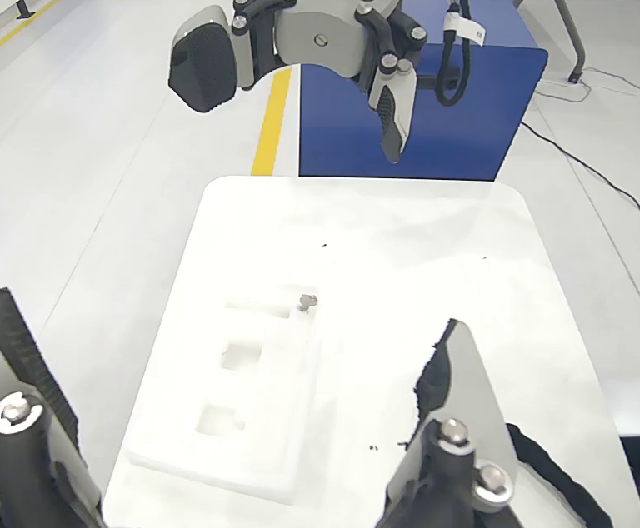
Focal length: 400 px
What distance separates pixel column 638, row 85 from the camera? 8.2 ft.
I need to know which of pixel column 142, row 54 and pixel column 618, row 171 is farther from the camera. Pixel column 142, row 54.
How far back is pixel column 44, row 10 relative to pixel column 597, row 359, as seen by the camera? 7.0 ft.
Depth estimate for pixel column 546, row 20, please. 10.2 ft.
